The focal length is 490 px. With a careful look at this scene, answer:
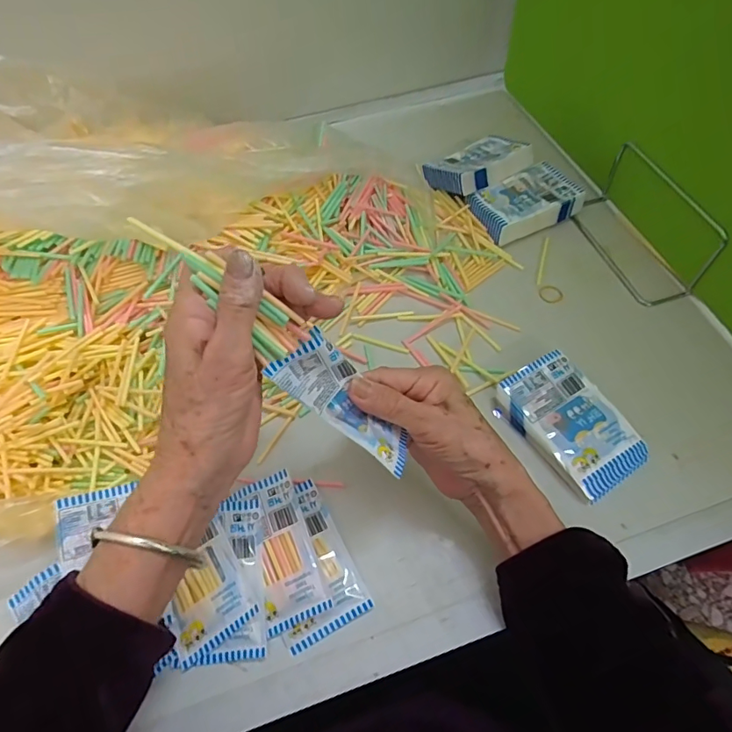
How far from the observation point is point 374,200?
532 millimetres

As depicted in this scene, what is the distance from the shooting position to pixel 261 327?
285mm

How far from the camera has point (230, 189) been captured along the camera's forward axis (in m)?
0.445

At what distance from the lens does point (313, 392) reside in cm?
30.3

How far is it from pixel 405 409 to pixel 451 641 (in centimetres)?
16.4

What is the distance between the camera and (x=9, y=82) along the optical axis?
0.493 meters

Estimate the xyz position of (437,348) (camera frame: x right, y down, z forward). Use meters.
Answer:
(0.066, -0.017, 0.451)

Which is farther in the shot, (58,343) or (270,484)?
(58,343)

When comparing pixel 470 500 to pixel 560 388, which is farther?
pixel 560 388

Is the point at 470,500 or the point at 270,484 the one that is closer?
the point at 470,500

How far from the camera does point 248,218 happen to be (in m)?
0.463

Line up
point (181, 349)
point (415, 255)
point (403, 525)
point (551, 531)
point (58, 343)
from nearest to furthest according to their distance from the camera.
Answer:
point (181, 349), point (551, 531), point (403, 525), point (58, 343), point (415, 255)

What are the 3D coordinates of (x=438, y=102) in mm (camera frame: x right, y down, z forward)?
(101, -366, 679)

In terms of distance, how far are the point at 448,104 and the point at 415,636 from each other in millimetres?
646

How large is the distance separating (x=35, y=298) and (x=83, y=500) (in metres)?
0.185

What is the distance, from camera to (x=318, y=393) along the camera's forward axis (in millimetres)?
304

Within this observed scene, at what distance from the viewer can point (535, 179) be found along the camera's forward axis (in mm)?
533

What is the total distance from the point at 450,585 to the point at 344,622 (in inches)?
3.12

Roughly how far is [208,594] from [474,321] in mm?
316

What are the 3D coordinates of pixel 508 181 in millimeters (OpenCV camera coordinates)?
(155, -201, 532)

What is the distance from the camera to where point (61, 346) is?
1.368 feet

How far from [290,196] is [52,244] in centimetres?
22.1

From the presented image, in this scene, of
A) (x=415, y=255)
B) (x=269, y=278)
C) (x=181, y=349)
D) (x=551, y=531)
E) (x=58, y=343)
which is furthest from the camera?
(x=415, y=255)
